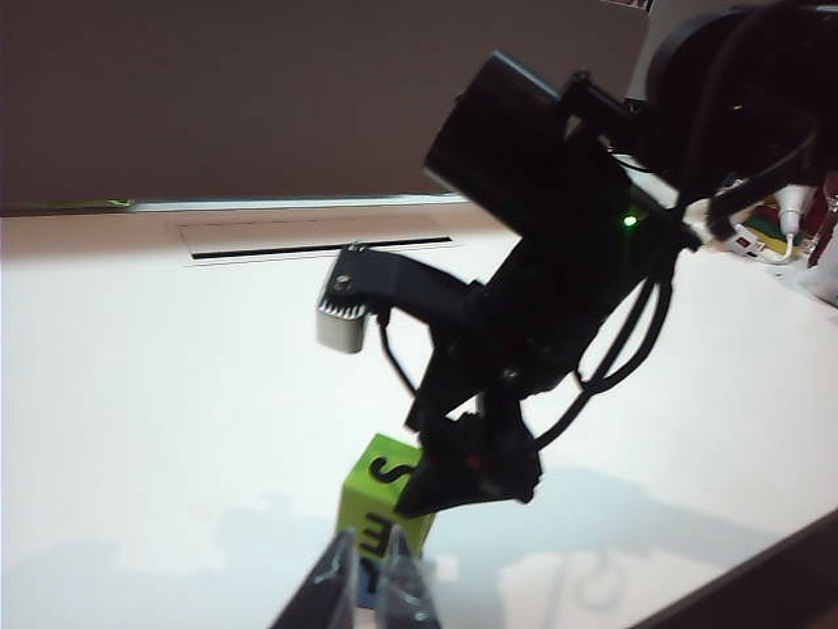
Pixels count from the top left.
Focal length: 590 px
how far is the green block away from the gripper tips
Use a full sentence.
The green block is located 26.6 cm from the end effector's fingertips.
